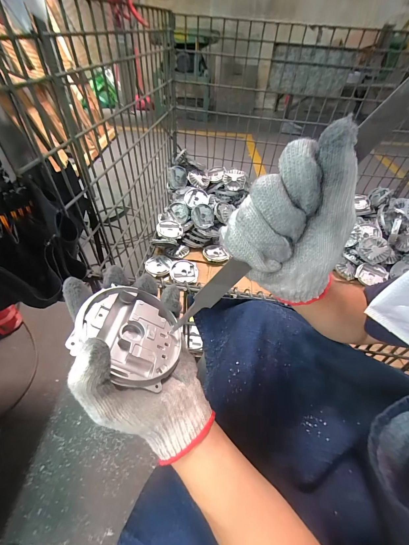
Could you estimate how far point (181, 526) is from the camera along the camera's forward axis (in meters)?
0.240

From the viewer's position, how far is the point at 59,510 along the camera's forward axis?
59.6 cm

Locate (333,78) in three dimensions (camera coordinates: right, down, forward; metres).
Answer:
(0.500, -0.754, 0.948)

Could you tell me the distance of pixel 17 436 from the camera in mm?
703

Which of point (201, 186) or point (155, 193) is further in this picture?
point (201, 186)

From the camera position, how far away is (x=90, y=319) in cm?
23.4

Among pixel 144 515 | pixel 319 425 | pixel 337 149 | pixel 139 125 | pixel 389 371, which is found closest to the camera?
pixel 337 149

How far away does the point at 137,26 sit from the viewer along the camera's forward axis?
2.417ft

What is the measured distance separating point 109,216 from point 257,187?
0.616 metres

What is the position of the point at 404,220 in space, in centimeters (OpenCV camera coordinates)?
(81.2, -21.2, 99.2)

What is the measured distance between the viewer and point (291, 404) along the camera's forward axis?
368 millimetres

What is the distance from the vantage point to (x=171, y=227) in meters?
1.072

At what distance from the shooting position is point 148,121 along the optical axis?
896 mm

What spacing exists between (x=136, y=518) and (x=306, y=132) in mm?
1323

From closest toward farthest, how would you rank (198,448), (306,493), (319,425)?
1. (198,448)
2. (306,493)
3. (319,425)

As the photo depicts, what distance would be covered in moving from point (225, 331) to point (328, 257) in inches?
11.06

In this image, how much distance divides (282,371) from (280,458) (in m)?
0.111

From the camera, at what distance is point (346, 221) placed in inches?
7.42

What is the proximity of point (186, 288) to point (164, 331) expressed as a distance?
217 mm

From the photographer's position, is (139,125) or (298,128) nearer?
(139,125)

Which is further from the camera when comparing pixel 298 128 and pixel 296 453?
pixel 298 128

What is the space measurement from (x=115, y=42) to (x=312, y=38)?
0.661m

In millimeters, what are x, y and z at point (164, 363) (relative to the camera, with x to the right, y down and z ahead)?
(-41, 93, 250)
